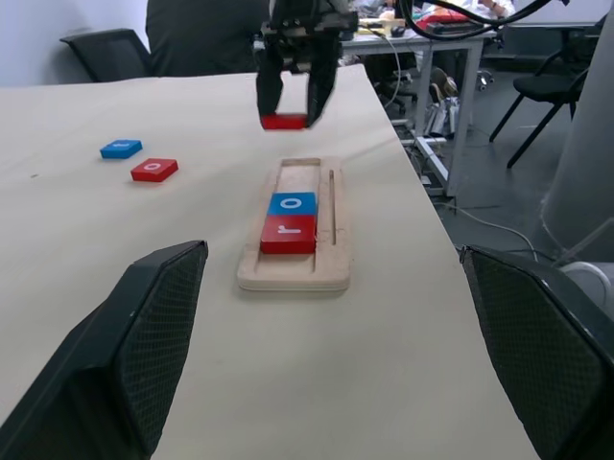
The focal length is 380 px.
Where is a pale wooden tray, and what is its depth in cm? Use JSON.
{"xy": [322, 270], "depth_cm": 19.3}
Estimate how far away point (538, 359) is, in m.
0.070
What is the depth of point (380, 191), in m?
0.278
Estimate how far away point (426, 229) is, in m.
0.232
